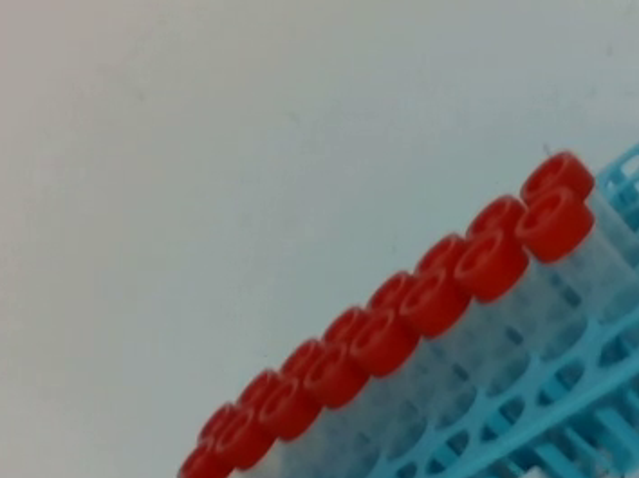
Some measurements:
Camera-to-test tube at (560,231) range (mm)?

Close to 413 millimetres.

Tell me the actual length of the test tube at (560,231). (in mm)

Best guess, 57 millimetres.

the test tube at (560,231), width
(in mm)

About 25 millimetres, judging by the image.

What is the direct line distance between the blue rack at (583,417) and the test tube at (560,231) (mm)?

About 74 millimetres apart.

